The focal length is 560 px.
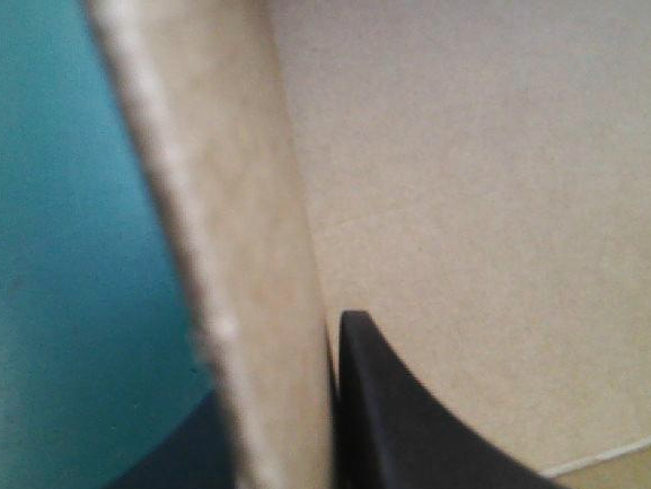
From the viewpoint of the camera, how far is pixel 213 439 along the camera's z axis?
7.4 cm

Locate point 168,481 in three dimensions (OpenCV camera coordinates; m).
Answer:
(-0.017, 0.026, 0.064)

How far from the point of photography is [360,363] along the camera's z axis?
9.4 cm

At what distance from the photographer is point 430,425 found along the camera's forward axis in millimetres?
77

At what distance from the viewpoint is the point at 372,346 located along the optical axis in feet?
0.330

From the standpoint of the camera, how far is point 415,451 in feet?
0.231

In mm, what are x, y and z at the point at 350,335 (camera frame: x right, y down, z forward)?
(5, 17, 104)

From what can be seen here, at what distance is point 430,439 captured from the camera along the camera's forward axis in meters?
0.073

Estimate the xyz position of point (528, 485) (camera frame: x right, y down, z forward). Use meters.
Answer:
(0.021, 0.025, 0.062)

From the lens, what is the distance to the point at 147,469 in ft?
0.224

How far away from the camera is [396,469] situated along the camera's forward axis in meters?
0.066

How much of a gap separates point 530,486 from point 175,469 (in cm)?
4.0

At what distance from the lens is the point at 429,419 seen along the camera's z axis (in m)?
0.079
